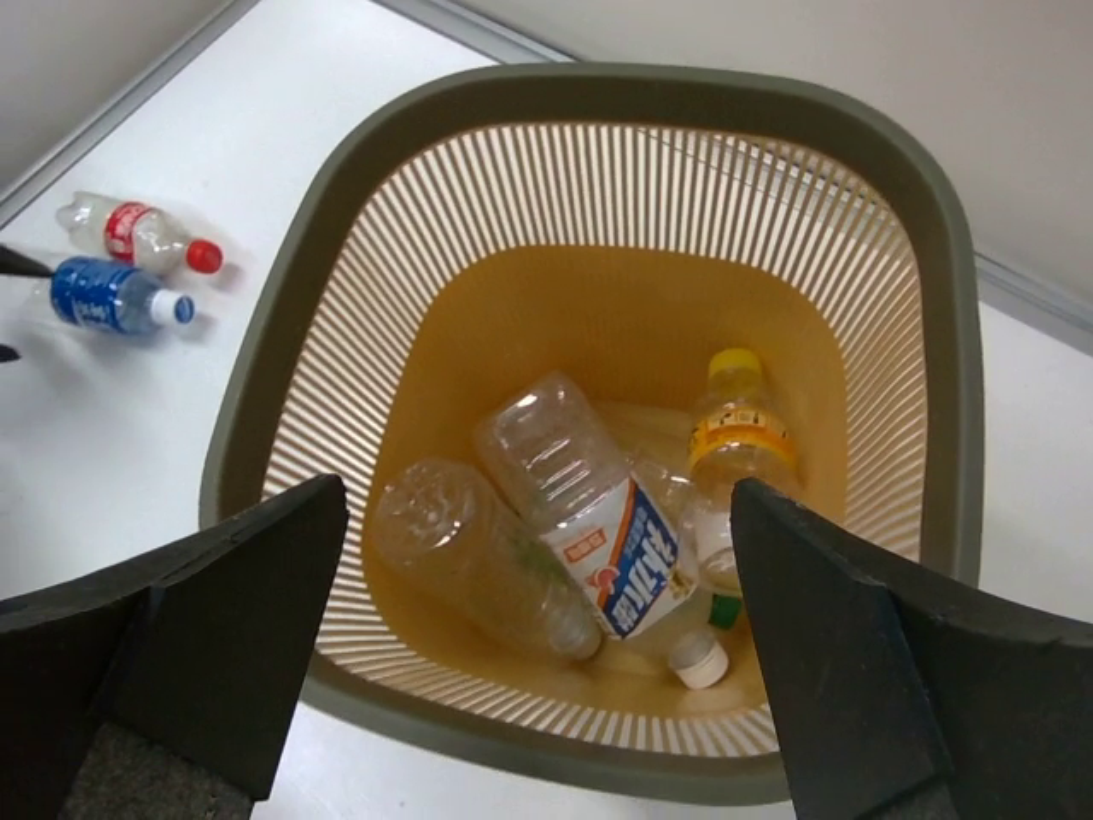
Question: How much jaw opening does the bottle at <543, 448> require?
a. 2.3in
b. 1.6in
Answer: a

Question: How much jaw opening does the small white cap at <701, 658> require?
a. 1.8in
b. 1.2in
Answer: b

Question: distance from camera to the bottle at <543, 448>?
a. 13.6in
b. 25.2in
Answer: a

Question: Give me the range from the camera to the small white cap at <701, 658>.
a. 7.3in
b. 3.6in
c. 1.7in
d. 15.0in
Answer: d

